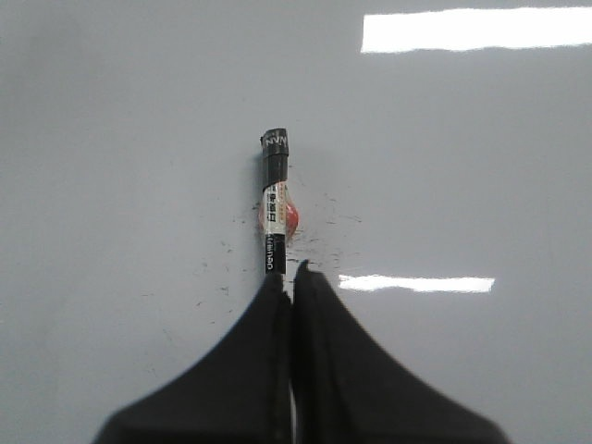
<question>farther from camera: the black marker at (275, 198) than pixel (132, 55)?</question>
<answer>no</answer>
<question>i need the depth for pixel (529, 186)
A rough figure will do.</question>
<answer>35 cm</answer>
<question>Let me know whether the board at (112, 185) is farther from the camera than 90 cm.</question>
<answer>no</answer>
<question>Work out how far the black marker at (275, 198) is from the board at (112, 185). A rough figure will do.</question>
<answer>13 cm</answer>
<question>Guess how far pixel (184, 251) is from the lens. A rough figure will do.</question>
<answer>34 cm</answer>
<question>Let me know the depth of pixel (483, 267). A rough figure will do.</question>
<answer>34 cm</answer>
